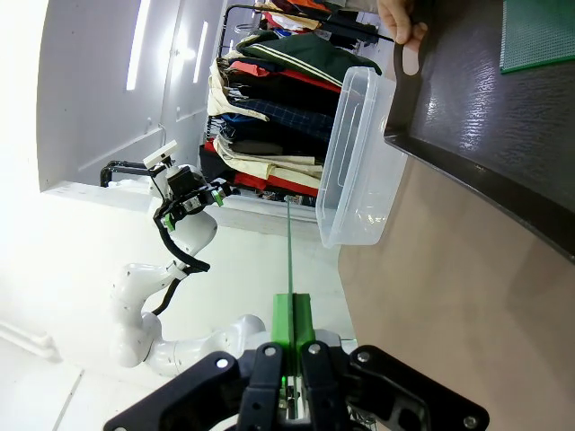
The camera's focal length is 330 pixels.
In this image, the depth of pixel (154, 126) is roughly 3.738 meters.
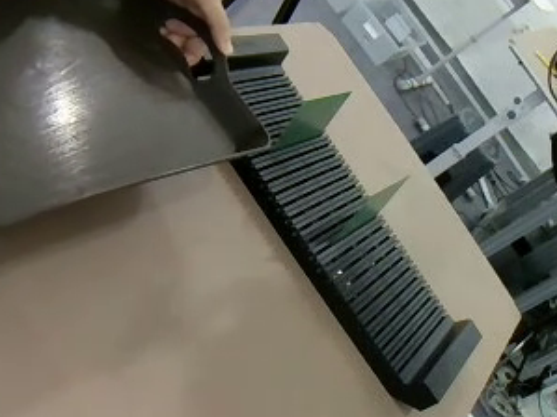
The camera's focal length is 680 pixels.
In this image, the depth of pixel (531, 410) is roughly 2.805 meters.
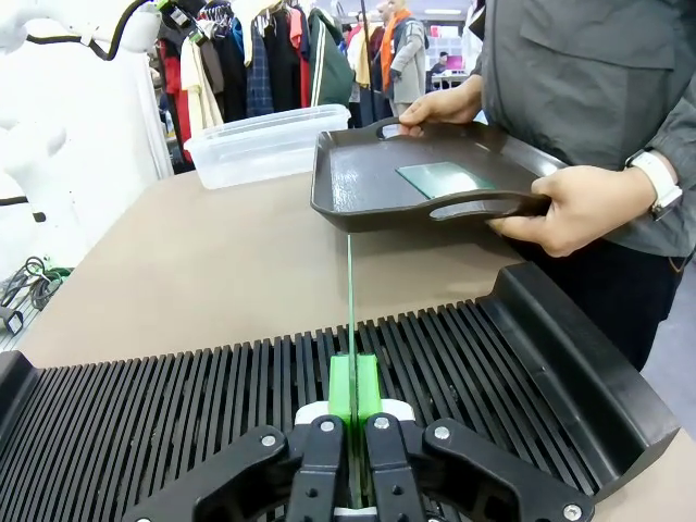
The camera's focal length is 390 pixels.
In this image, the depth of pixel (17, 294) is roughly 0.696 meters.
